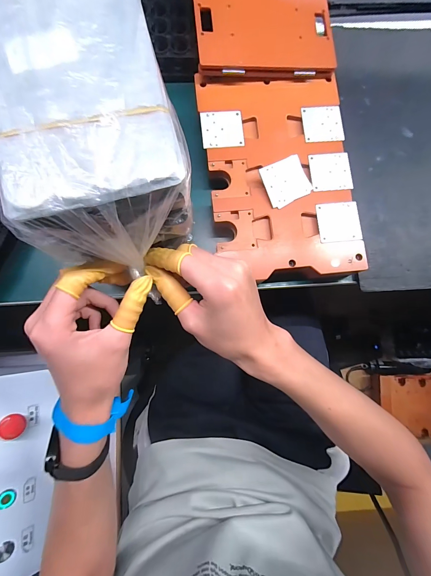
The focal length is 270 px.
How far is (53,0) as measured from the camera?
16.1cm

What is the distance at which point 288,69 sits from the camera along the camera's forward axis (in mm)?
317

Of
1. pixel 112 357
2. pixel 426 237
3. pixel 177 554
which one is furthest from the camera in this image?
pixel 426 237

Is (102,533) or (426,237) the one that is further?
(426,237)

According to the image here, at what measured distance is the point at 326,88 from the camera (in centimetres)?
32.8

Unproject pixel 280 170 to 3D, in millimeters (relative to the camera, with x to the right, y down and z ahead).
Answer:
(71, -129, 301)

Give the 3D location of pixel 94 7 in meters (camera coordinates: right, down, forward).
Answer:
(-0.072, -0.166, 0.163)

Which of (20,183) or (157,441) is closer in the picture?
(20,183)

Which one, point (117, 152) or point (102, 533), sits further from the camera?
point (102, 533)

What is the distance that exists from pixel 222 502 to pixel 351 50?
0.62m

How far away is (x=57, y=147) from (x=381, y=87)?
1.378 feet

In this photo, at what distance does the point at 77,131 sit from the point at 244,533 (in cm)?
42.9

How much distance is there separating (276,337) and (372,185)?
9.45 inches

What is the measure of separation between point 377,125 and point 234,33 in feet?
0.69

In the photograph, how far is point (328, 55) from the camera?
0.32m

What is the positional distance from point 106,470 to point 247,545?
0.18 m

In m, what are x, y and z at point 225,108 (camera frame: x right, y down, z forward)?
(0.012, -0.209, 0.319)

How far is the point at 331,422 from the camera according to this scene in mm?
277

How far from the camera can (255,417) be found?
0.44m

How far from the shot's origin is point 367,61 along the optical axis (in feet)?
1.22

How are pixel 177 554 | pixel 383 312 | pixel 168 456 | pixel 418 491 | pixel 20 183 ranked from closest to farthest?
pixel 20 183
pixel 418 491
pixel 177 554
pixel 168 456
pixel 383 312

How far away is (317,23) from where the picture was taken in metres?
0.32

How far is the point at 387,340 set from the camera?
0.85m
